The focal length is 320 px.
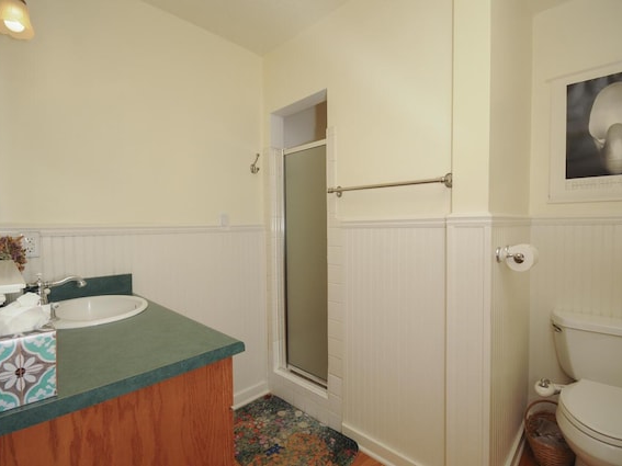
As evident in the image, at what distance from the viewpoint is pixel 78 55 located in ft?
5.24

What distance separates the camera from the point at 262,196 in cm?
243

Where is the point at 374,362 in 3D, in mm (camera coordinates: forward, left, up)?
(1720, -347, -706)

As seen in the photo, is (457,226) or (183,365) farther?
(457,226)

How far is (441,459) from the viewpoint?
1.47m

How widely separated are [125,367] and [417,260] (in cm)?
124

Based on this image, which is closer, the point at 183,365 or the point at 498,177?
the point at 183,365

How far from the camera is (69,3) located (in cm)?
157

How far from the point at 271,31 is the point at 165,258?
5.32ft

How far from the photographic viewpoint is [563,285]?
1758 millimetres

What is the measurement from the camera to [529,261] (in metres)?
1.35

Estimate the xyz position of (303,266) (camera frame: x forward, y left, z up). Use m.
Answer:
(2.33, 0.06, -0.25)

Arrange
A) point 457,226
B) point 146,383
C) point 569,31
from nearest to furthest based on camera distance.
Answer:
point 146,383, point 457,226, point 569,31

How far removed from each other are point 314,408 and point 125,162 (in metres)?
1.90

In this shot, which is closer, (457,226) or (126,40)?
(457,226)

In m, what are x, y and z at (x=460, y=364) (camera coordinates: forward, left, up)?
(1.38, -0.65, -0.57)

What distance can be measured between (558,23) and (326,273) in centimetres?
194

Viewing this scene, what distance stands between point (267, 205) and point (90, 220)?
1.13 m

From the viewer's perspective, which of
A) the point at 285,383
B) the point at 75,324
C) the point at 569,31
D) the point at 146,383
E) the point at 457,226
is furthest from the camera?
the point at 285,383

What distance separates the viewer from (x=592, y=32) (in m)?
1.63

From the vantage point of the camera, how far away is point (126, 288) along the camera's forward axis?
1725 mm

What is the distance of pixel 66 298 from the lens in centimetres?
152

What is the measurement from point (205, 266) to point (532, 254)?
182 centimetres
